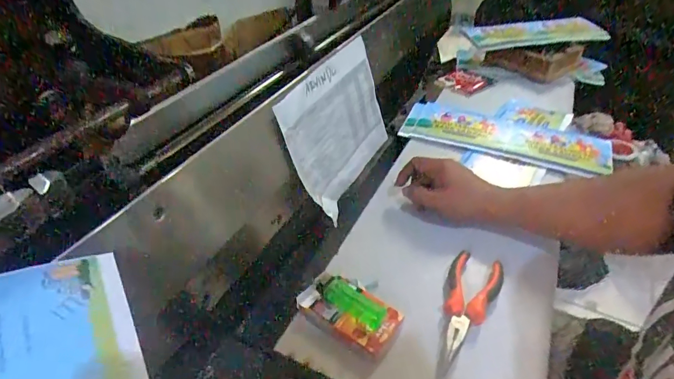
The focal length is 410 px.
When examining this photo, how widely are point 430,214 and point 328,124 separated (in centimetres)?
21.9

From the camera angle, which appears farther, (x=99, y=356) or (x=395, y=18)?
(x=395, y=18)

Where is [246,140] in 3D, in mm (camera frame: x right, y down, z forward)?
(-119, -64, 535)

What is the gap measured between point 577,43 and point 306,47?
26.09 inches

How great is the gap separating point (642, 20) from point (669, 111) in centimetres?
31.4

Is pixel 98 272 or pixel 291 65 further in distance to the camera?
pixel 291 65

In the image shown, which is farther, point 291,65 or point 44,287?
point 291,65

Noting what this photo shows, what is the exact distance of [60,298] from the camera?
0.263 m

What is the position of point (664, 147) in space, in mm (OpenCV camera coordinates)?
(1021, -130, 1276)

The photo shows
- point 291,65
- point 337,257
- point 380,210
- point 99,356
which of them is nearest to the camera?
point 99,356

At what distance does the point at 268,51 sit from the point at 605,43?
79.4 centimetres

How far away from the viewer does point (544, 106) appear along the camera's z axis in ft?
2.575

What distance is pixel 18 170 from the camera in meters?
0.312

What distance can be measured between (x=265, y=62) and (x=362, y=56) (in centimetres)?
23.4

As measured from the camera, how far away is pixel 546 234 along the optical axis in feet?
1.650

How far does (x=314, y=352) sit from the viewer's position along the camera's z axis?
1.295 feet

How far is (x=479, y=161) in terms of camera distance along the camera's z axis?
0.651 meters

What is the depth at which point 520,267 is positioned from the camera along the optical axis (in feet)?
1.559

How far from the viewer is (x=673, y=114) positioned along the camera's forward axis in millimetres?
1320

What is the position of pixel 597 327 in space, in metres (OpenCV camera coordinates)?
(0.316, 0.168, 0.497)

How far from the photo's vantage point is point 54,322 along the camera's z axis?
25.2 cm

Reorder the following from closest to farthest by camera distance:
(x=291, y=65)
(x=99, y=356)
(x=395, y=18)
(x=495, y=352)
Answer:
1. (x=99, y=356)
2. (x=495, y=352)
3. (x=291, y=65)
4. (x=395, y=18)

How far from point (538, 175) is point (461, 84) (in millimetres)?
308
